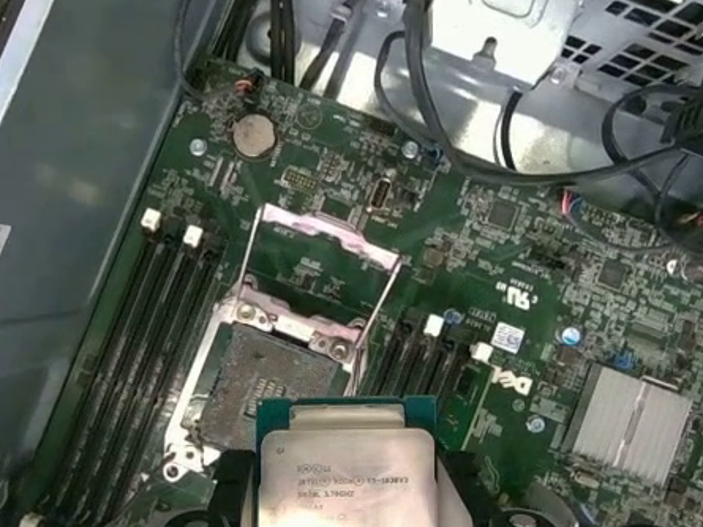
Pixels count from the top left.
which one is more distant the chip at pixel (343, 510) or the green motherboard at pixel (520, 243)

The green motherboard

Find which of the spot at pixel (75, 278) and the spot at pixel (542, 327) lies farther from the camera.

The spot at pixel (542, 327)

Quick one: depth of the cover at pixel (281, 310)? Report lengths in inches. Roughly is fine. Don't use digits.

Eleven inches

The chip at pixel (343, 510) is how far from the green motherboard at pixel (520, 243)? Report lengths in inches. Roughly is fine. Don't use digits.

Seven inches

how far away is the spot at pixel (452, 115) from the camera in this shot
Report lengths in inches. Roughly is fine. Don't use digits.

Twelve inches

